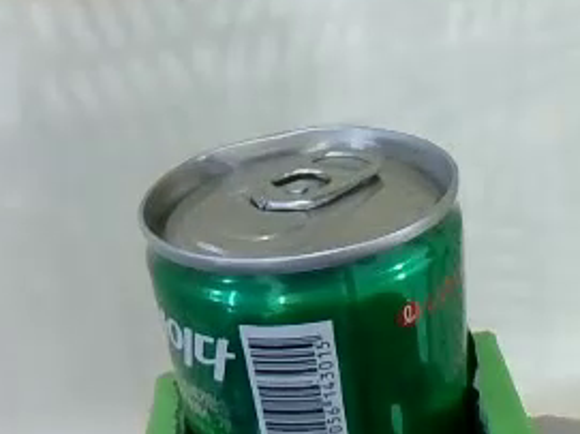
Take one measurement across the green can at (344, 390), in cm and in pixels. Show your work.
True span ≈ 4.6 cm
Opposite edges: (188, 415), (467, 372)
Span in the image = √((467 − 188)² + (415 − 372)²) = 282 px
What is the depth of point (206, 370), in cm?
11.6
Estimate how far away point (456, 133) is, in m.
0.30
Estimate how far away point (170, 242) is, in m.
0.12
